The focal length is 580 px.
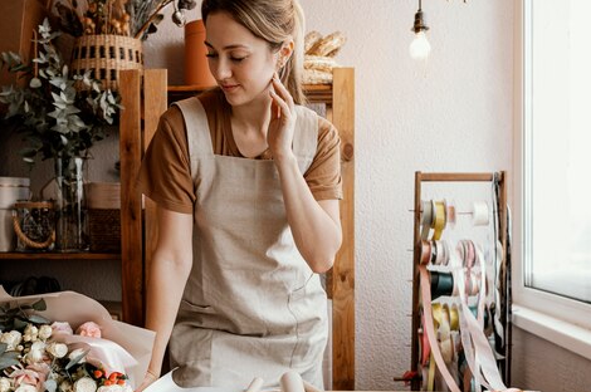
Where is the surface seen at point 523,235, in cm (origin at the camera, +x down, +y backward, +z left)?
(15, -226, -87)

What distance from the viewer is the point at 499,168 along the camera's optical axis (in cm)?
234

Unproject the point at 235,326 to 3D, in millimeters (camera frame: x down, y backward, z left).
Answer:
(325, -1418, 149)

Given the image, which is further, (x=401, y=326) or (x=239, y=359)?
(x=401, y=326)

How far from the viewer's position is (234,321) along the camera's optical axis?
1.41 meters

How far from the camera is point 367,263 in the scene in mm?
2348

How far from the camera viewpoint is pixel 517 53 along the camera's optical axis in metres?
2.31

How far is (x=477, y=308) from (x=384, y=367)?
686mm

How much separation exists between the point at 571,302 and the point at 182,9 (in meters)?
1.61

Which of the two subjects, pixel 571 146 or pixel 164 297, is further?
pixel 571 146

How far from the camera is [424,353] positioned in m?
1.79

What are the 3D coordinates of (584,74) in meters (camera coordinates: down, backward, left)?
(-0.37, -1.84, -0.88)

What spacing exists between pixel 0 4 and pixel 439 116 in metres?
1.69

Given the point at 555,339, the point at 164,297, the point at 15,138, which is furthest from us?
the point at 15,138

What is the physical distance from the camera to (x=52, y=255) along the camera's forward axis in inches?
78.1

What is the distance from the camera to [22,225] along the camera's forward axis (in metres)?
2.01

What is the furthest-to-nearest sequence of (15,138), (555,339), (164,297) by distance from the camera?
1. (15,138)
2. (555,339)
3. (164,297)

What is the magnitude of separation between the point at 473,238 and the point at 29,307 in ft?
6.17

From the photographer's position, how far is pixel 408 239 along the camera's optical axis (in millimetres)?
2351

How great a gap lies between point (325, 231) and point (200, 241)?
344 mm

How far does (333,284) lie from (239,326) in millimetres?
632

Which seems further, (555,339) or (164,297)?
(555,339)

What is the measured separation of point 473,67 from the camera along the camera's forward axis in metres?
2.36
